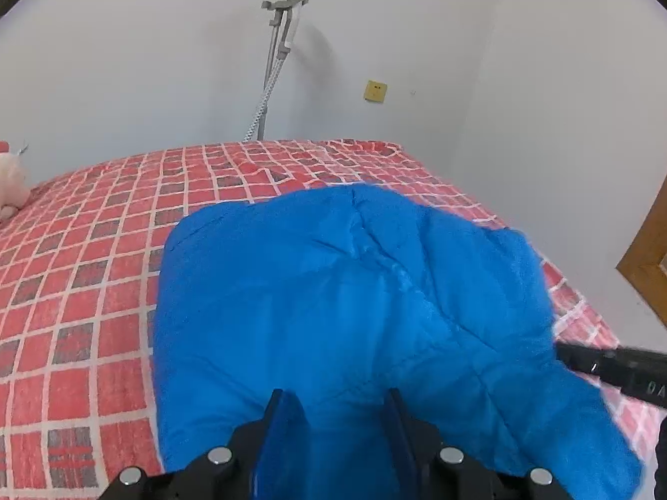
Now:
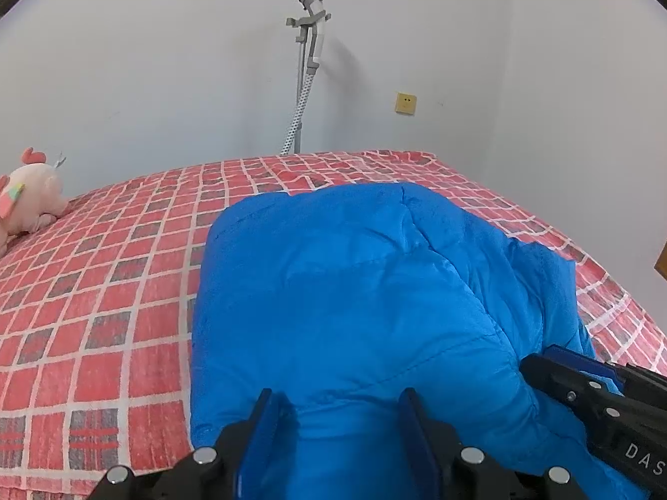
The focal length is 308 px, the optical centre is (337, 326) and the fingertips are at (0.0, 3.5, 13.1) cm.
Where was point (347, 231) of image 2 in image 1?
[297, 238]
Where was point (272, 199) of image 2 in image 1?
[227, 208]
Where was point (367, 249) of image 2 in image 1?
[318, 256]
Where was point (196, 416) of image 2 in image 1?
[166, 432]
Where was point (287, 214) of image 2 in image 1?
[241, 223]
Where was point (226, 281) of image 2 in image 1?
[184, 291]
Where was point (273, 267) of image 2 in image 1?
[229, 276]
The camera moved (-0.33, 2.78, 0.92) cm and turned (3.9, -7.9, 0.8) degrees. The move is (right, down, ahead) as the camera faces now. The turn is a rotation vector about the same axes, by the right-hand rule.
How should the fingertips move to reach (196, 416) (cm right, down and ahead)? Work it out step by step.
Match in image 1: (166, 432)
Lens distortion: too large to triangulate
Depth ~ 11.5 cm
Right of the camera ~ -5.9 cm
Down from the camera ~ 3.8 cm
Offset = (right, down, depth) - fingertips = (-5.9, 3.8, 11.5) - (0.0, 3.5, 13.1) = (-5.9, 0.3, -1.6) cm
Between the fingers? no
